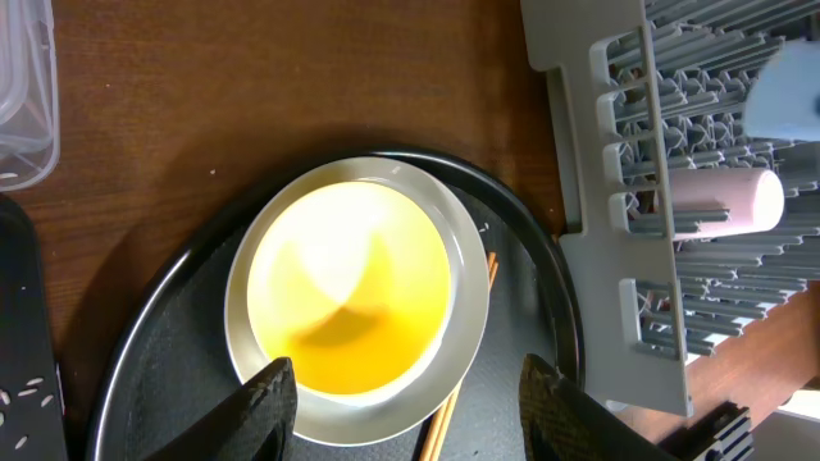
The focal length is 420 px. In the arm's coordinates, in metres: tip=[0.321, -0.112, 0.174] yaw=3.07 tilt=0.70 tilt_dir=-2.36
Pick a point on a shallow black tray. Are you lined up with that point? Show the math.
Shallow black tray: pixel (169, 379)
Spot straight below the gripper: (265, 297)
Error right in the picture: about -0.050 m
Error up in the picture: about -0.046 m
Picture right, in the arm's axes = (cos(yaw), sin(yaw)) = (cos(3.07), sin(3.07)) = (-0.997, 0.072)
Picture up, in the arm's axes = (-sin(yaw), cos(yaw)) = (-0.072, -0.997)
Move = error right * picture right + error up * picture up = -0.050 * (-0.997, 0.072) + (-0.046) * (-0.072, -0.997) = (0.053, 0.042) m
Goal = tip + move = (0.321, -0.112) + (0.053, 0.042) = (0.374, -0.070) m
Length of the move = sqrt(0.053^2 + 0.042^2) = 0.068 m
Lined up (within 0.02 m)? 0.068 >= 0.02, so no
